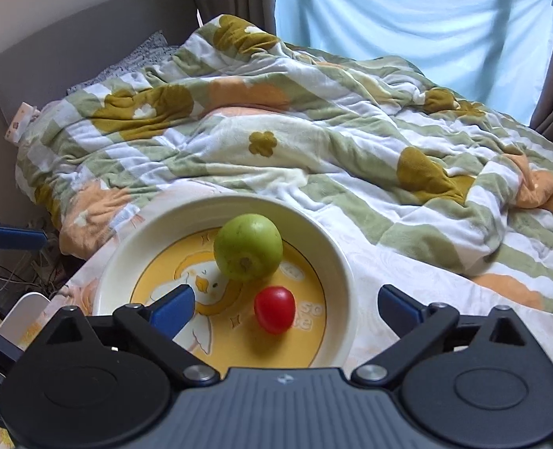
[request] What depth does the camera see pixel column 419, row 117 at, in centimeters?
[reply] 75.8 cm.
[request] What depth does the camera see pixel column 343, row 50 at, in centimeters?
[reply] 118.8 cm.
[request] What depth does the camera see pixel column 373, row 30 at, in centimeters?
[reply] 104.4 cm.
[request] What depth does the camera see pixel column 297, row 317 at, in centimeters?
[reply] 20.8 cm.
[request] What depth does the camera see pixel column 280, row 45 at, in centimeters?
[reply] 77.5 cm.
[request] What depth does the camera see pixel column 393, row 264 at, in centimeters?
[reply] 25.0 cm.
